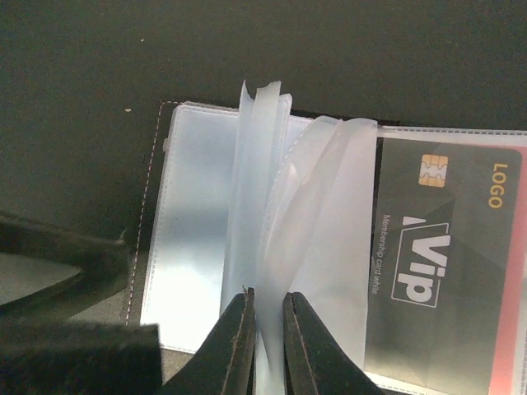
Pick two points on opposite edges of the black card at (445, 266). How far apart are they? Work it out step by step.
Actual size ≈ 4.6 cm
Opposite edges: (372, 258), (505, 274)
Apparent size = sqrt((505 - 372)^2 + (274 - 258)^2) = 134 px
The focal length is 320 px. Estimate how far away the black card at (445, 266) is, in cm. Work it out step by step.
Depth = focal length * actual size / apparent size = 320 * 4.6 / 134 = 11.0 cm
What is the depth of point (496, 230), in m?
0.110
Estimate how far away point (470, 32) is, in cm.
12.8
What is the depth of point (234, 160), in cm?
12.3
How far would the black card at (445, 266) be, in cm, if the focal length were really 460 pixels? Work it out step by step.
Depth = focal length * actual size / apparent size = 460 * 4.6 / 134 = 15.8 cm
